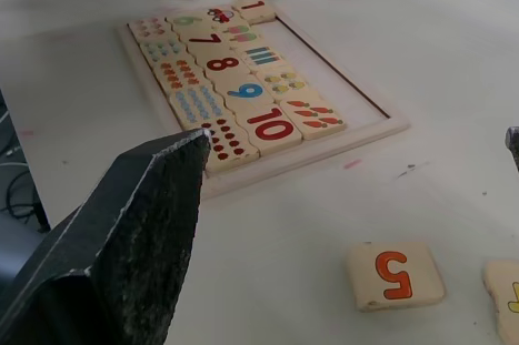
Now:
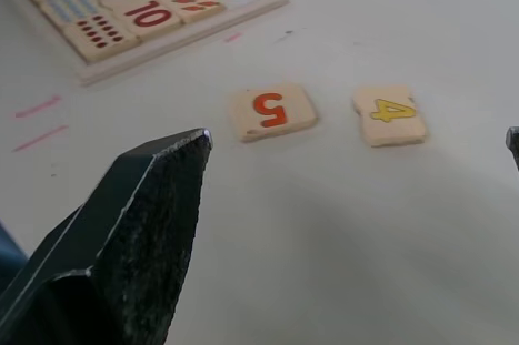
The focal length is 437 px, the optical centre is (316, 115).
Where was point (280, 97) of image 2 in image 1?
[405, 258]
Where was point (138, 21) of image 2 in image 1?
[260, 132]
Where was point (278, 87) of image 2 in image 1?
[402, 244]
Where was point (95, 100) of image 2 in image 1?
[210, 223]
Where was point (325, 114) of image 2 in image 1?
[452, 289]
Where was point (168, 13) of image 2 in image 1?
[289, 126]
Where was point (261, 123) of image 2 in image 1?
[384, 293]
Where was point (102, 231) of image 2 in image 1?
on the gripper
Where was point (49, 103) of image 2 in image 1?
hidden
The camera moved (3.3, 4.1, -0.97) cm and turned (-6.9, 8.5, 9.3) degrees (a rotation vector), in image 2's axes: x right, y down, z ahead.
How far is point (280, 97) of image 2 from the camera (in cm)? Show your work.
Same point in image 1: (405, 258)
Lens distortion: small
Without the rotation = (405, 258) rotated by (6.9, -8.5, -9.3) degrees = (354, 189)
Shift in y = 189 − 97 = 92 px
Pixels from centre = 189 − 115 = 74 px
Depth = (focal length × move down − pixels from centre × move ahead) / shift = (437 × 4.1 − 74 × (-0.97)) / 92 = (1791.7 − (-71.78)) / 92 = 1863.48 / 92 = 20.3 cm
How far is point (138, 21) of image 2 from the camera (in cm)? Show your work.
Same point in image 1: (260, 132)
Lens distortion: small
Without the rotation = (260, 132) rotated by (6.9, -8.5, -9.3) degrees = (192, 94)
Shift in y = 94 − 21 = 73 px
Pixels from centre = 94 − 115 = -21 px
Depth = (focal length × move down − pixels from centre × move ahead) / shift = (437 × 4.1 − (-21) × (-0.97)) / 73 = (1791.7 − 20.37) / 73 = 1771.33 / 73 = 24.3 cm
